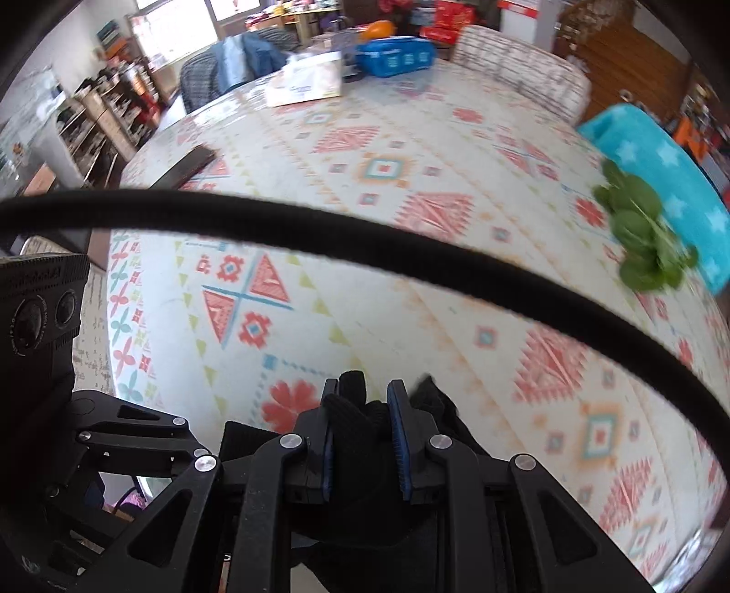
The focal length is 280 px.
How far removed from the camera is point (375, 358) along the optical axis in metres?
0.216

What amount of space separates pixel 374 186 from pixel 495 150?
189 millimetres

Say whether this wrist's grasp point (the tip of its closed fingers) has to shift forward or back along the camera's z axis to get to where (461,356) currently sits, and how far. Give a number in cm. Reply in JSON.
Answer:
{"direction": "forward", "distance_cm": 8.0}

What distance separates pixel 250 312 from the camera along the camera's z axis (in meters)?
0.242

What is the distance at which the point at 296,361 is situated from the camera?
0.724 feet

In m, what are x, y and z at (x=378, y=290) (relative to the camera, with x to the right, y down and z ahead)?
(0.015, -0.019, 0.238)

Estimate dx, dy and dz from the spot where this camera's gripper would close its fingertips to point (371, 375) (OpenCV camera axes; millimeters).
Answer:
(7, 12, 82)

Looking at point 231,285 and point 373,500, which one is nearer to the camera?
point 373,500

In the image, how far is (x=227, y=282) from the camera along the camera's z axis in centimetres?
25.8

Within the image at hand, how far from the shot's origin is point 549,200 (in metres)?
0.265

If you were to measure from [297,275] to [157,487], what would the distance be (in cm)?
26.4

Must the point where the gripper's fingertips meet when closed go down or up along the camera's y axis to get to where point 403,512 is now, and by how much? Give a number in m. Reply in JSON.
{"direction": "down", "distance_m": 0.032}

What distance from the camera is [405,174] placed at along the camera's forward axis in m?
0.291

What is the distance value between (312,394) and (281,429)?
39mm

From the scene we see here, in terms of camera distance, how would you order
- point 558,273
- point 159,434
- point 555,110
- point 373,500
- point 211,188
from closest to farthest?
1. point 373,500
2. point 159,434
3. point 558,273
4. point 211,188
5. point 555,110

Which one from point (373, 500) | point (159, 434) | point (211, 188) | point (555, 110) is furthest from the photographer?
point (555, 110)

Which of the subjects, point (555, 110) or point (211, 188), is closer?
point (211, 188)

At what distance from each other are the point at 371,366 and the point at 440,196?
0.636ft

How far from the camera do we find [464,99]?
37.0 cm

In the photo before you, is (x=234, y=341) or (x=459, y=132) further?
(x=459, y=132)

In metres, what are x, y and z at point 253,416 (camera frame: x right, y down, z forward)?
(-0.089, 0.085, 0.206)

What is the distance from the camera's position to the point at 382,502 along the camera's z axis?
0.079 m

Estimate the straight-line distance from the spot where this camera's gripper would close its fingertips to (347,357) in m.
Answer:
0.090

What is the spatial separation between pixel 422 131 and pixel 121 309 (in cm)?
47.6

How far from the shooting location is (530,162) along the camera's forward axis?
0.293 m

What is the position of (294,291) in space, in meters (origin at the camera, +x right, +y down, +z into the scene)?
(-0.060, -0.019, 0.246)

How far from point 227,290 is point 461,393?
9.14 inches
